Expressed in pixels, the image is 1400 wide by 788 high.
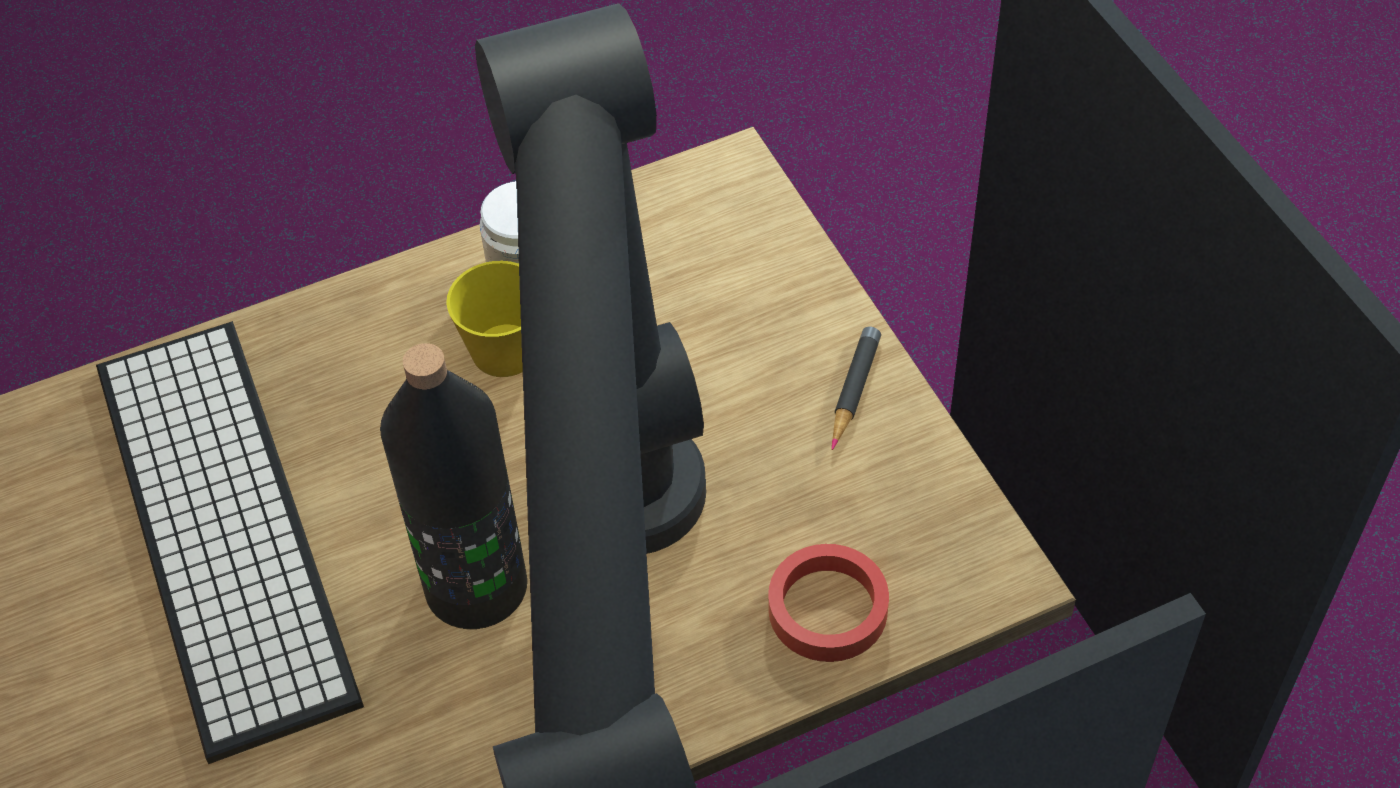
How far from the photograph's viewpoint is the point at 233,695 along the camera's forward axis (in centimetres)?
157.3

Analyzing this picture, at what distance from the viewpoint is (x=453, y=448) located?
1432mm

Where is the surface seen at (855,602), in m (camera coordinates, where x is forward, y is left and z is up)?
(1.628, -0.131, -0.175)

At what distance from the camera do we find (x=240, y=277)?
2.787 metres

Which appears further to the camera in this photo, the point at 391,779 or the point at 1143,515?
the point at 1143,515

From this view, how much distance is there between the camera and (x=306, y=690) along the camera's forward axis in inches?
61.95

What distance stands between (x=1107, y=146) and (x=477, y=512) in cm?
78.2

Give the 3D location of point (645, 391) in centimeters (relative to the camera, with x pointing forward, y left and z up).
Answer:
(153.8, 4.3, 0.2)

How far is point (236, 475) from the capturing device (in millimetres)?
1705

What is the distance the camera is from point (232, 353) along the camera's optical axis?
1787 millimetres

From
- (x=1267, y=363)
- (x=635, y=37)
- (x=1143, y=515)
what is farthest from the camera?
(x=1143, y=515)

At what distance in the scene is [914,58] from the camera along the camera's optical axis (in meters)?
3.017

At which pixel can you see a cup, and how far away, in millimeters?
(489, 312), 1801 millimeters

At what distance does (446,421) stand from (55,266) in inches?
62.61

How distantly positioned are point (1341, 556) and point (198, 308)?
1.647m

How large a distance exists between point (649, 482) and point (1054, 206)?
26.26 inches

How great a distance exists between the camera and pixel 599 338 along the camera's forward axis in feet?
4.233

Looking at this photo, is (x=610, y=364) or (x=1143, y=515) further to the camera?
(x=1143, y=515)
